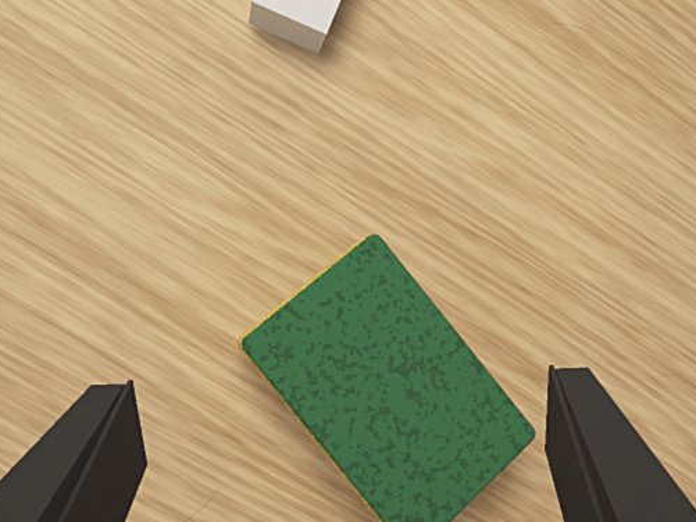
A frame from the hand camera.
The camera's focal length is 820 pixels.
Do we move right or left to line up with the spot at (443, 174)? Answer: right
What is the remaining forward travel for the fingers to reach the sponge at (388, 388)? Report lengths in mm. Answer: 146
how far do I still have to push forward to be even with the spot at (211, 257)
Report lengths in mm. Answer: 194
